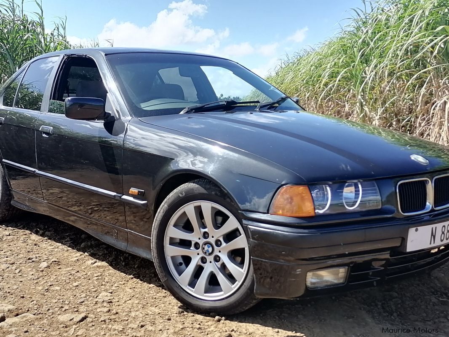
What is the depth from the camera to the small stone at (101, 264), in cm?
301.8
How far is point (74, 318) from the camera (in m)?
2.275
